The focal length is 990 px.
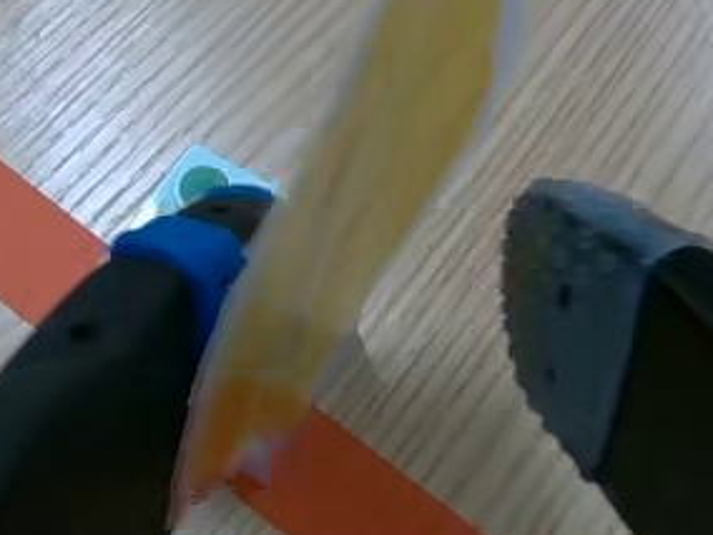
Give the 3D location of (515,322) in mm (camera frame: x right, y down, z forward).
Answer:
(24, 8, 153)

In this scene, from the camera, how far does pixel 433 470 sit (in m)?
0.17

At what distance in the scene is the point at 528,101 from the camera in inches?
7.83

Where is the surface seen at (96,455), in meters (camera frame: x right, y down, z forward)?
(-0.026, 0.019, 0.098)

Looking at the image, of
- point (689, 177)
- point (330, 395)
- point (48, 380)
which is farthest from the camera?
point (689, 177)

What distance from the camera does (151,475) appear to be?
117 millimetres

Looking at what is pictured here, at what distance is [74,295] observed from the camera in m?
0.11

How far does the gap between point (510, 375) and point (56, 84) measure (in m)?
0.10

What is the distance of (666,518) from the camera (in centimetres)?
11.6

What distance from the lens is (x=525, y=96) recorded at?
0.654 feet

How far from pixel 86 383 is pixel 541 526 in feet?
0.31

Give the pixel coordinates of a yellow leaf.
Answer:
(397, 104)

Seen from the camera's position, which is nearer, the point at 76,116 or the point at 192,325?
the point at 192,325

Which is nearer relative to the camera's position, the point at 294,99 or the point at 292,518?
the point at 292,518

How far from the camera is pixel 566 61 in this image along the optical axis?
203 mm

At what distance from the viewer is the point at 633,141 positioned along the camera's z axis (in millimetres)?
196

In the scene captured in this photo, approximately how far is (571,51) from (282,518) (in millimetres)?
111

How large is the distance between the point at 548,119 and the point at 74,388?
13.0cm
